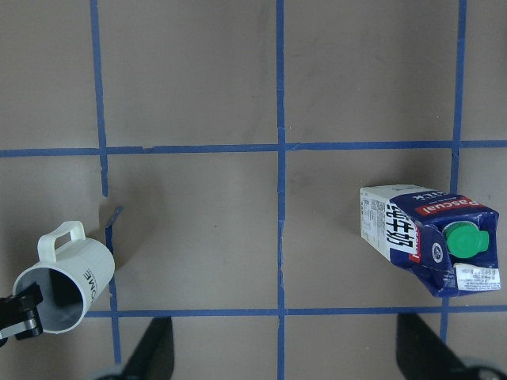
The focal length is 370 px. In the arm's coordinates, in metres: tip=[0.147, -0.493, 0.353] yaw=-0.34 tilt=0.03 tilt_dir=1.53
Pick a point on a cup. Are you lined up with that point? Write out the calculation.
Cup: at (70, 273)
Going straight down, the gripper lands at: (267, 210)
Gap right in the picture ≈ -0.225 m
Gap up in the picture ≈ -0.052 m
Picture right, in the arm's axes = (cos(yaw), sin(yaw)) = (cos(-0.34), sin(-0.34)) = (0.943, -0.333)
Picture up, in the arm's axes = (-sin(yaw), cos(yaw)) = (0.333, 0.943)
Move = gap right × picture right + gap up × picture up = -0.225 × (0.943, -0.333) + (-0.052) × (0.333, 0.943) = (-0.229, 0.026) m
New position = tip + move = (0.147, -0.493) + (-0.229, 0.026) = (-0.082, -0.467) m
Length of the move = √((-0.229)² + 0.026²) = 0.230 m
Lined up (within 0.02 m)? 0.230 ≥ 0.02, so no
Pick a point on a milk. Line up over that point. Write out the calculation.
Milk: at (428, 237)
Going straight down, the gripper lands at: (267, 210)
Gap right in the picture ≈ 0.149 m
Gap up in the picture ≈ -0.004 m
Picture right, in the arm's axes = (cos(yaw), sin(yaw)) = (cos(-0.34), sin(-0.34)) = (0.943, -0.333)
Picture up, in the arm's axes = (-sin(yaw), cos(yaw)) = (0.333, 0.943)
Move = gap right × picture right + gap up × picture up = 0.149 × (0.943, -0.333) + (-0.004) × (0.333, 0.943) = (0.139, -0.053) m
New position = tip + move = (0.147, -0.493) + (0.139, -0.053) = (0.286, -0.546) m
Length of the move = √(0.139² + (-0.053)²) = 0.149 m
Lined up before the move (within 0.02 m)? 0.149 ≥ 0.02, so no
